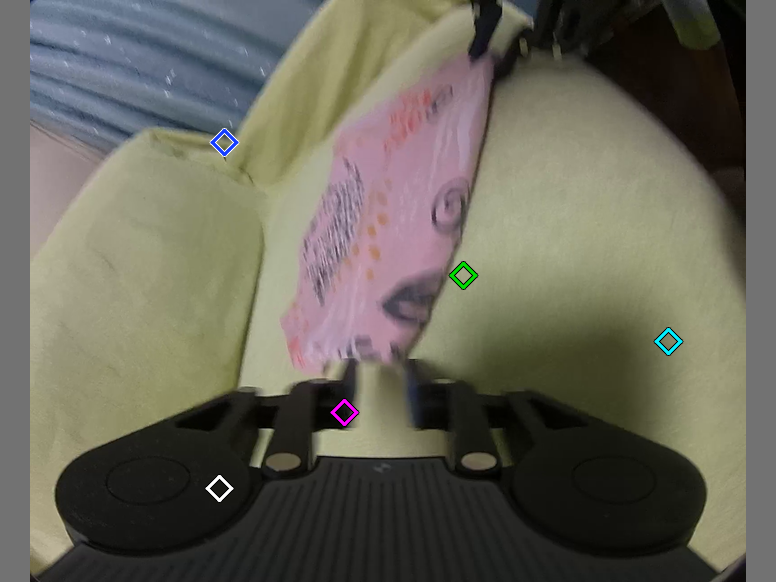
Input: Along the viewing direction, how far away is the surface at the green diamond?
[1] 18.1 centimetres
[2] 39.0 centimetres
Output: [1]
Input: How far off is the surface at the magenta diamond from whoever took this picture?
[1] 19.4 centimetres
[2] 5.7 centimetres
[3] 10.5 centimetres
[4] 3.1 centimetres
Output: [3]
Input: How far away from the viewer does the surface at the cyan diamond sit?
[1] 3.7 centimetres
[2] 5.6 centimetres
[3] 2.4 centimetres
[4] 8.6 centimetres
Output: [4]
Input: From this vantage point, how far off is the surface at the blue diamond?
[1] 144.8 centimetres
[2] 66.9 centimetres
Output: [2]
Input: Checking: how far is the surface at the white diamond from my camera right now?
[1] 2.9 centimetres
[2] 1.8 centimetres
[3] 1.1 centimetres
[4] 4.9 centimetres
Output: [4]
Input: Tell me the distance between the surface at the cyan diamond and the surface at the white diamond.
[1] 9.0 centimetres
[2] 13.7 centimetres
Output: [2]
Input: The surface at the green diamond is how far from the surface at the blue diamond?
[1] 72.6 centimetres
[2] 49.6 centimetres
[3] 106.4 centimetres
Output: [1]
